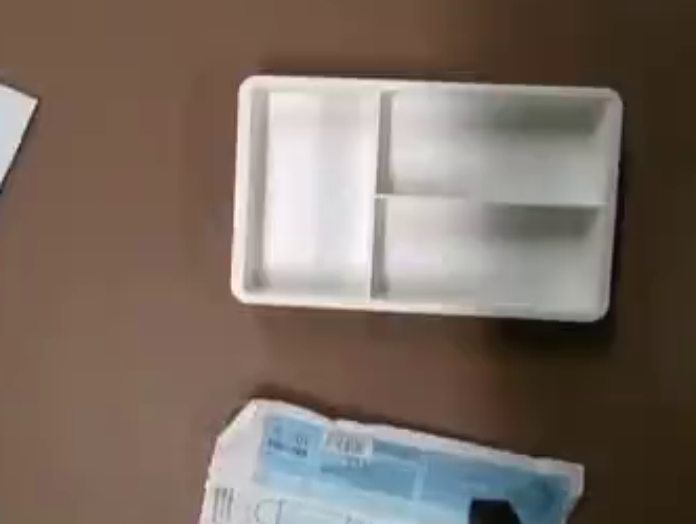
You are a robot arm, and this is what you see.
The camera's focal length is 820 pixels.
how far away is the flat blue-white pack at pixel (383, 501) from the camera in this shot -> 54.8 centimeters.
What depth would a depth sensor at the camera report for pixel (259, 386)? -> 55.6 centimeters.
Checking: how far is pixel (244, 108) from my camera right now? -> 51.3 centimeters.
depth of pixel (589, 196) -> 52.9 centimeters.
